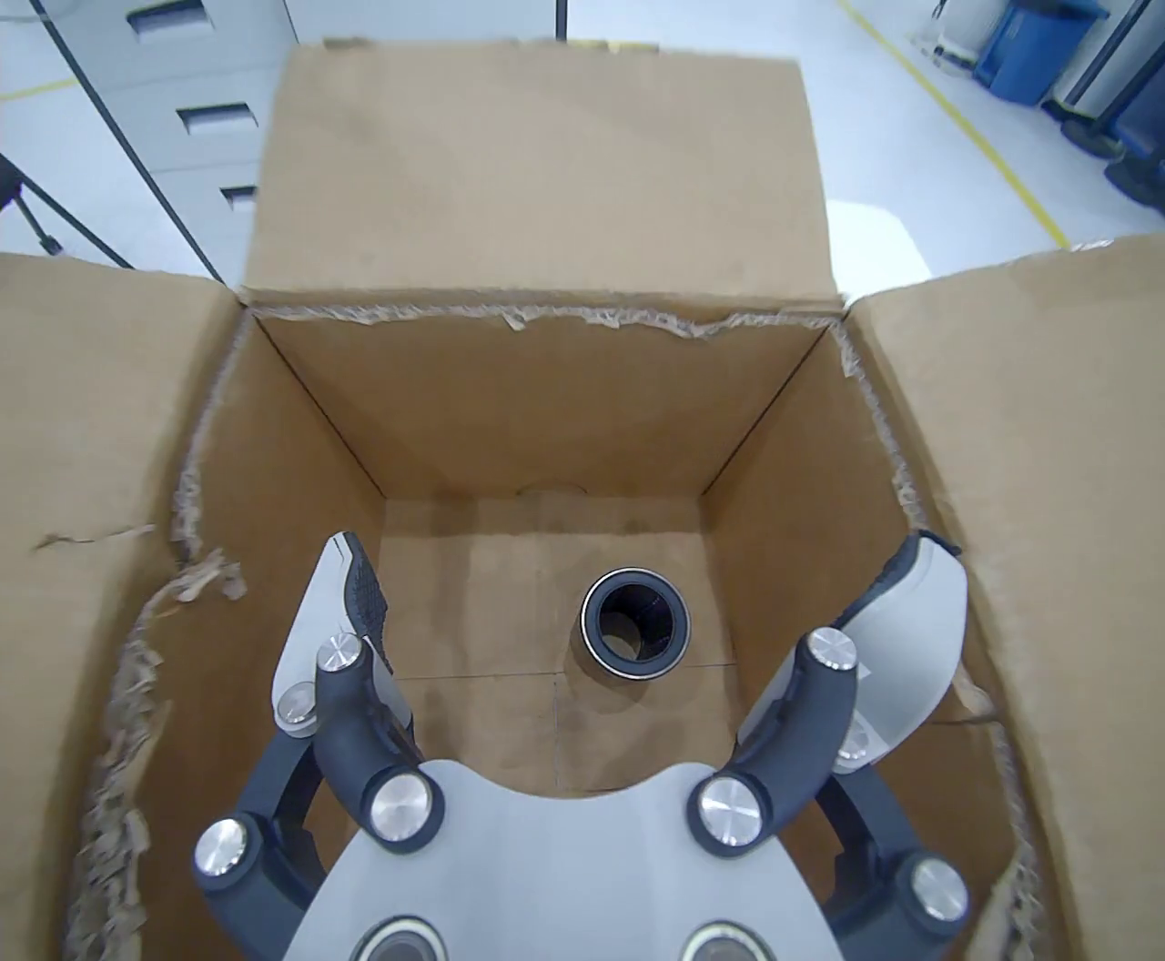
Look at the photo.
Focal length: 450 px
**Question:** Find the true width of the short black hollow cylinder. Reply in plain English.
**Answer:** From the image, the width of the short black hollow cylinder is estimated at 2.0 inches.

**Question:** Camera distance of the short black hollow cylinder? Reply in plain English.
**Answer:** The depth of the short black hollow cylinder is 10.0 inches.

